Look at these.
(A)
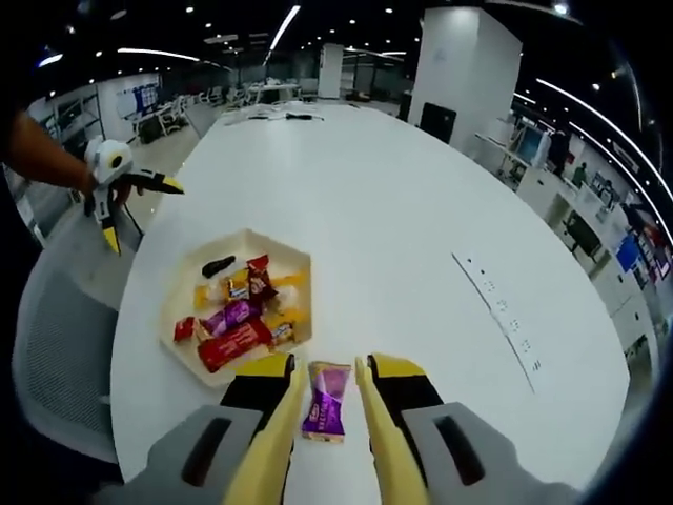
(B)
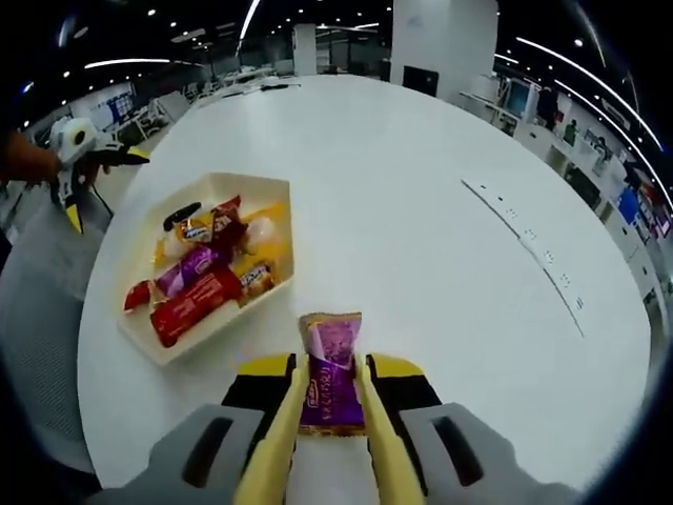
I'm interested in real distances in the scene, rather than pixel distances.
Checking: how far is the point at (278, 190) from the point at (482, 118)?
287.5 cm
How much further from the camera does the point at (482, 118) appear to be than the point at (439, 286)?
161.3 cm
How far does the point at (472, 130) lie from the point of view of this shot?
48.9 cm
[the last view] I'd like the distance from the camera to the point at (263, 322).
15.6 cm
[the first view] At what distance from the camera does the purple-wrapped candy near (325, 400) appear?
18.1 cm
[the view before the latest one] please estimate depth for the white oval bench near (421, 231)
39.8 cm
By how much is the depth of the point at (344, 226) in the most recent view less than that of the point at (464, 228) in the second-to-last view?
20.5 cm
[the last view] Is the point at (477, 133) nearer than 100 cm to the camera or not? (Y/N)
Y
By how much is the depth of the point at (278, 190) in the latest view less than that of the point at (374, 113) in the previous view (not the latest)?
112.0 cm
